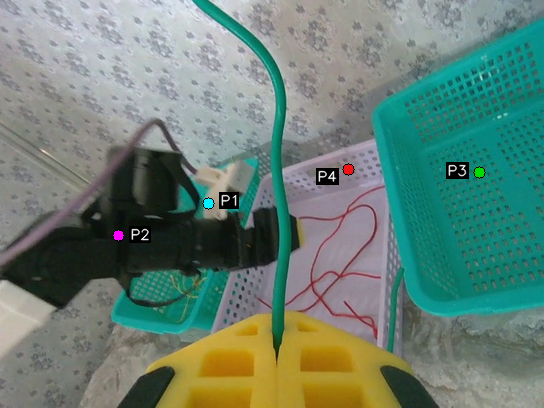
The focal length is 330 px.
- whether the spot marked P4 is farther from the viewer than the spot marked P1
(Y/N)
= Y
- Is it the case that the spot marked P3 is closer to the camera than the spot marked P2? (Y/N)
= N
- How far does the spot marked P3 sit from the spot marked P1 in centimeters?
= 37.2
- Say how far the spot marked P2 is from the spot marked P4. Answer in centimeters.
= 38.5
